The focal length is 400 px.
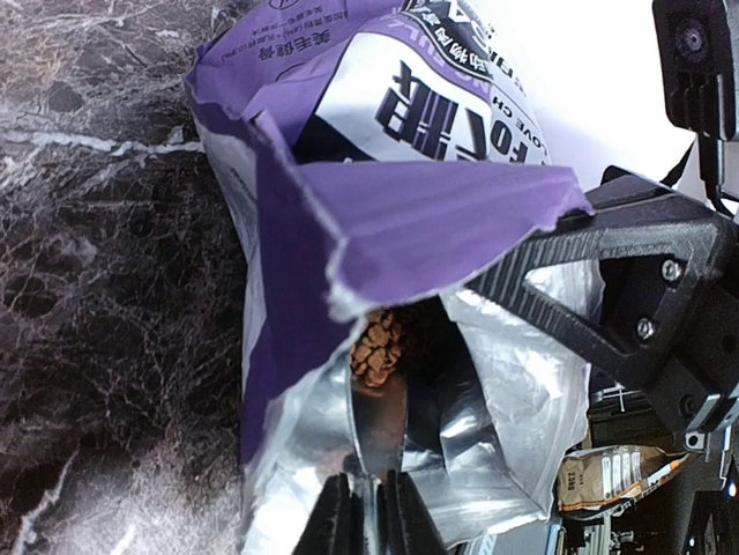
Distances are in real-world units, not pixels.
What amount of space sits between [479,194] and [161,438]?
0.139 meters

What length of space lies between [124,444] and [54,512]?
3.8 centimetres

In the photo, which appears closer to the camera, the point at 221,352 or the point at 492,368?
the point at 492,368

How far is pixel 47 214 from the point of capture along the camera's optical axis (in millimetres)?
113

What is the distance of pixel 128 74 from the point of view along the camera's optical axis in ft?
0.492

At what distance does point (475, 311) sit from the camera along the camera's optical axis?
0.403 ft

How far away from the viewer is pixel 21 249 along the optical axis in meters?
0.102

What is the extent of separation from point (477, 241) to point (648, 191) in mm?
86

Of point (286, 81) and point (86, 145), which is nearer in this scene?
point (286, 81)

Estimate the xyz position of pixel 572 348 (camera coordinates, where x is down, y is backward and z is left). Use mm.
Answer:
(22, -112, -67)

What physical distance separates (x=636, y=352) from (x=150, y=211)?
0.193 metres

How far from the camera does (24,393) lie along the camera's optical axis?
9.4 cm

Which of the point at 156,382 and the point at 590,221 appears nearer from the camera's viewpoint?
the point at 590,221

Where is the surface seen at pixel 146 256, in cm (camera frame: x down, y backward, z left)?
(-0.9, -14.6, 8.7)

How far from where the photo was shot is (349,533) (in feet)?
0.226

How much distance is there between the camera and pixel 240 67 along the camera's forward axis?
0.146 m

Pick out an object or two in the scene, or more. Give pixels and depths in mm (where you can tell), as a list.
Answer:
- pet food (379,343): 164 mm
- metal scoop (383,422)

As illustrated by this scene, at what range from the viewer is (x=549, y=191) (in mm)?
81
